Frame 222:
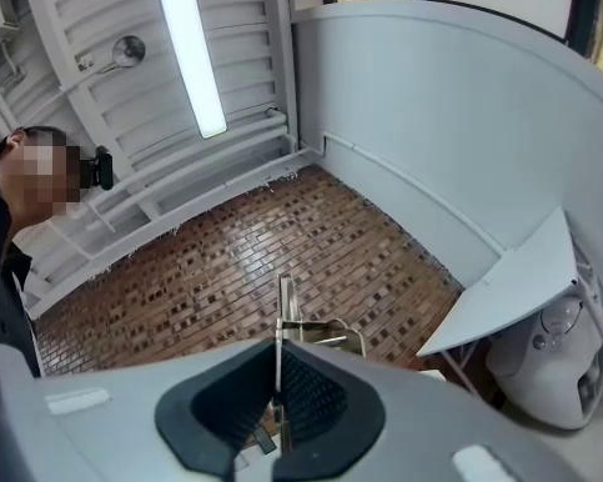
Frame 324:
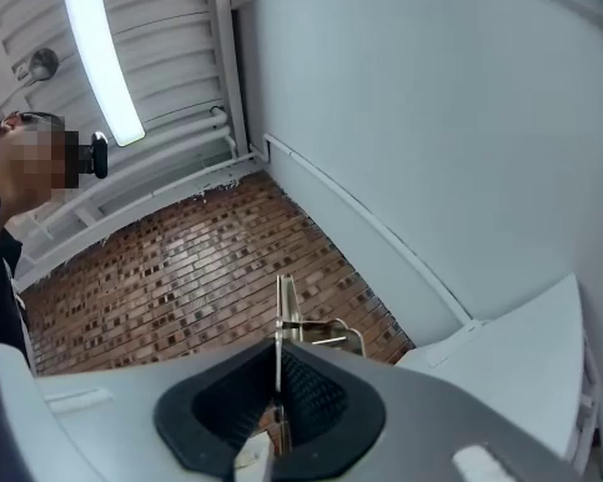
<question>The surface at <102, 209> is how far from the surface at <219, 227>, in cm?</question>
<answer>~137.0 centimetres</answer>
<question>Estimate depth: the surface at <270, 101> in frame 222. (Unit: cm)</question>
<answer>~161.8 centimetres</answer>
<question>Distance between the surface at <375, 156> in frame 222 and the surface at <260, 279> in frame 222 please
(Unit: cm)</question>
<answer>~116.2 centimetres</answer>
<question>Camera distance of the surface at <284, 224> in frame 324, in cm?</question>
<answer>~126.7 centimetres</answer>
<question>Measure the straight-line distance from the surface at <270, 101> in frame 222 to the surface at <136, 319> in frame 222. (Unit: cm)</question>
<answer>~220.8 centimetres</answer>
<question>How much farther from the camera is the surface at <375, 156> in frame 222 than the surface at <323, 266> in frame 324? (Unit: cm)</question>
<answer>16.7 centimetres</answer>
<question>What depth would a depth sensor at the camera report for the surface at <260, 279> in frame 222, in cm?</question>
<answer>~115.0 centimetres</answer>
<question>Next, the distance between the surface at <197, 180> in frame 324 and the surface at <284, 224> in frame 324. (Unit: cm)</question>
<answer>~93.4 centimetres</answer>
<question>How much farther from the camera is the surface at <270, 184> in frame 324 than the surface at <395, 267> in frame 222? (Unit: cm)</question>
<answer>32.1 centimetres</answer>
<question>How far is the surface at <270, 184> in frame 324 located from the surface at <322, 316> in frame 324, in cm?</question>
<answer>~110.4 centimetres</answer>
